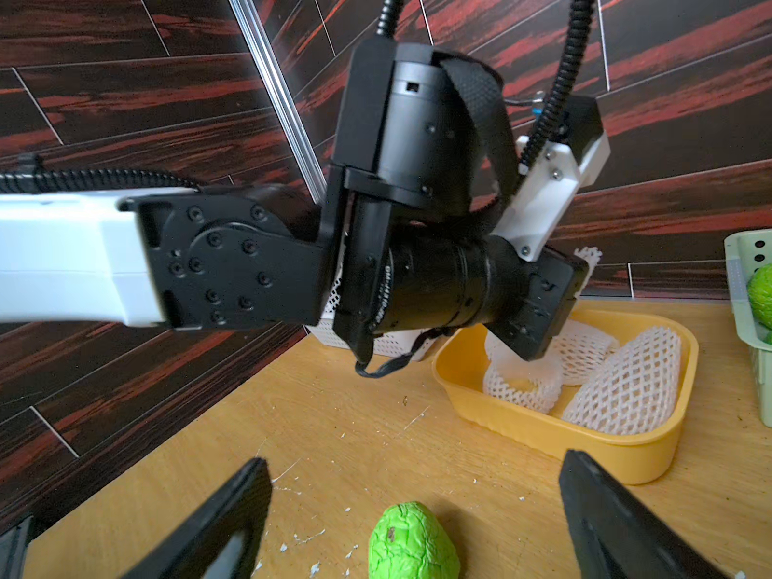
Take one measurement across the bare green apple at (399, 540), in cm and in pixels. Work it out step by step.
Actual span ≈ 6.2 cm
Opposite edges: (369, 540), (450, 540)
Apparent span = 450 − 369 = 81 px
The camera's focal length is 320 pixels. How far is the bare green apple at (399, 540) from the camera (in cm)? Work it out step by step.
Depth = focal length × actual span / apparent span = 320 × 6.2 / 81 = 24.5 cm
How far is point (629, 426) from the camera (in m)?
0.26
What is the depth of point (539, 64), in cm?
43.0
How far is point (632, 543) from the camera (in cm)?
6.8
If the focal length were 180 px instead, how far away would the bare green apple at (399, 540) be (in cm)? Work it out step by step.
Depth = focal length × actual span / apparent span = 180 × 6.2 / 81 = 13.8 cm
